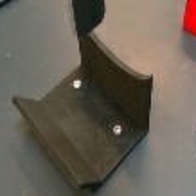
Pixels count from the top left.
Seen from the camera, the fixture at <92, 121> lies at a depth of 0.345 metres.
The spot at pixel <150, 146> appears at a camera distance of 0.328 metres.
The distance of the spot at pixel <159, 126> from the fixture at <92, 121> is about 0.082 metres.
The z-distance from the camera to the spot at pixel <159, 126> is 0.341 metres.
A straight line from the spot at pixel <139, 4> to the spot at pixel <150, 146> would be 0.201 metres long.
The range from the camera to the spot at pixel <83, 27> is 0.179 metres.
